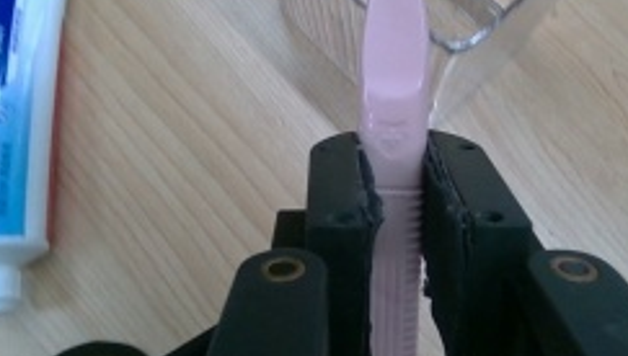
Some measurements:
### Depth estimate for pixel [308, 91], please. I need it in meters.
0.262 m or so.

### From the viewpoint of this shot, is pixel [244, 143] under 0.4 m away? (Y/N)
Y

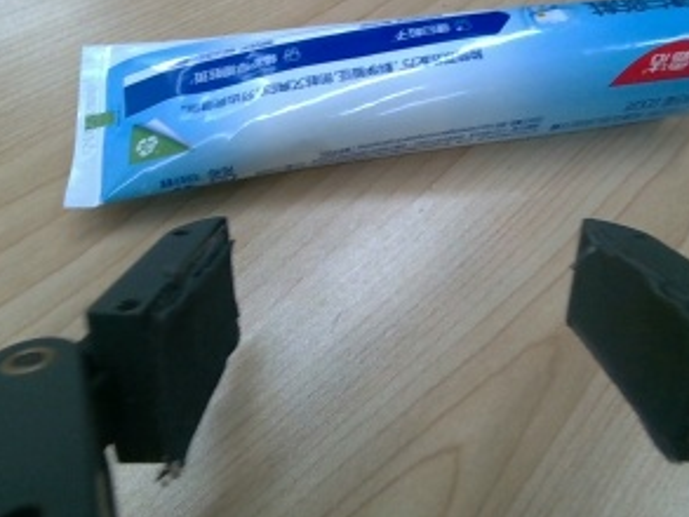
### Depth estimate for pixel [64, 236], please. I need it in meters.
0.137 m or so.

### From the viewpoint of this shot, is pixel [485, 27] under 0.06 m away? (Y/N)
N

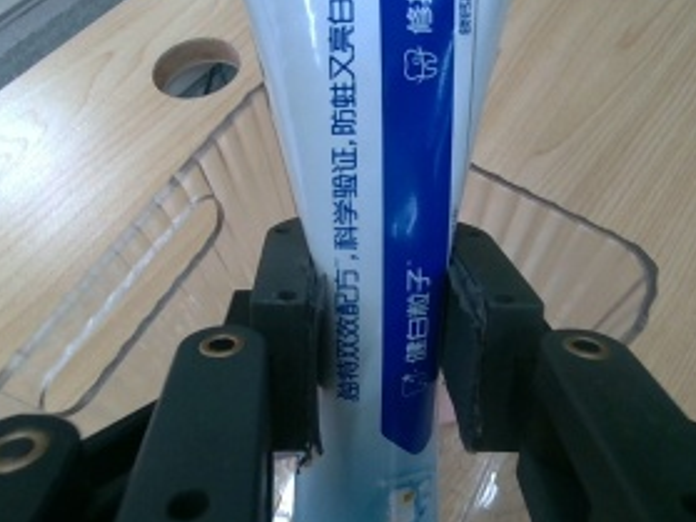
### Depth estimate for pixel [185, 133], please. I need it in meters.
0.274 m or so.

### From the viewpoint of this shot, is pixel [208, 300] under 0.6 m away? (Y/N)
Y

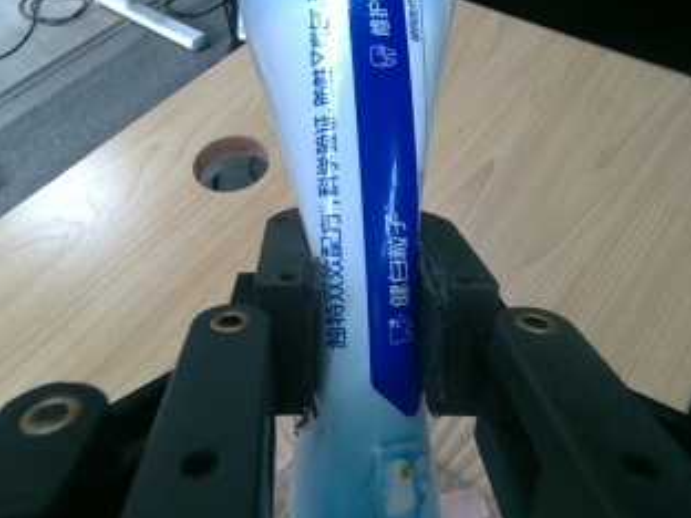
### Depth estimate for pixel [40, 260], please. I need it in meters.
0.266 m or so.

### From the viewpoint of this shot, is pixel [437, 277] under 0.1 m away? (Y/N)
Y

